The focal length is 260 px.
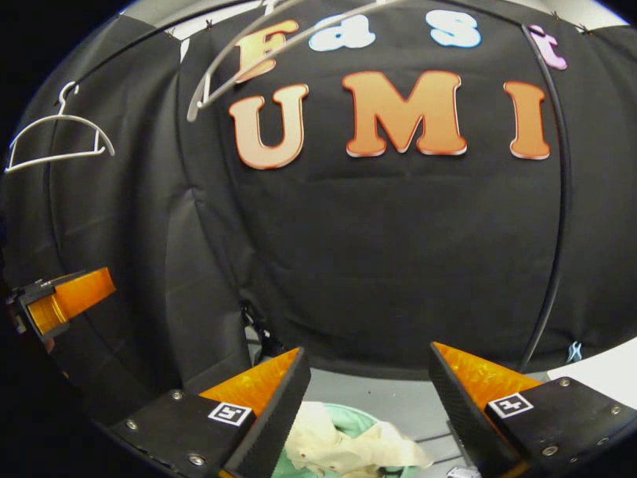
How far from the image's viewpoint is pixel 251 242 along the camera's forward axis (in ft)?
3.37

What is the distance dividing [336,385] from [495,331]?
797 millimetres

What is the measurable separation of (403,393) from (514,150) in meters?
1.25

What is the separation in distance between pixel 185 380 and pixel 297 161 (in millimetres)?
1088

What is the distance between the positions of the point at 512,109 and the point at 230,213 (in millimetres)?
1146

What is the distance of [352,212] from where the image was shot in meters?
0.82

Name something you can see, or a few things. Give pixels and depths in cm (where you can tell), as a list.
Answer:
- cream shirt (346,448)
- pale floor (405,397): 91.0 cm

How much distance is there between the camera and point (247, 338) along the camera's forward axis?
1.24 metres

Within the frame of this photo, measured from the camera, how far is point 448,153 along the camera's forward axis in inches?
25.40

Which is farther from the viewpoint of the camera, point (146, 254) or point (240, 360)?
point (240, 360)

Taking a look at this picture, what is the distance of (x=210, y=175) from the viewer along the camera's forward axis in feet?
3.02

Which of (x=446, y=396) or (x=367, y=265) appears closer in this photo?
(x=446, y=396)

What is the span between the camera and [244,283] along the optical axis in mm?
1106

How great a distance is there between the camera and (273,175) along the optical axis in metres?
0.87

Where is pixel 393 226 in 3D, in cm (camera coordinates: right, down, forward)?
(24.4, -4.8, 79.1)

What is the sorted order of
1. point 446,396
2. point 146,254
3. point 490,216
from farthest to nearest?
point 146,254 > point 490,216 > point 446,396

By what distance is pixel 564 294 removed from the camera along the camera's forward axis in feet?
2.04

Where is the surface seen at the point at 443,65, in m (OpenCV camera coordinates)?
(0.372, -0.645, 0.546)
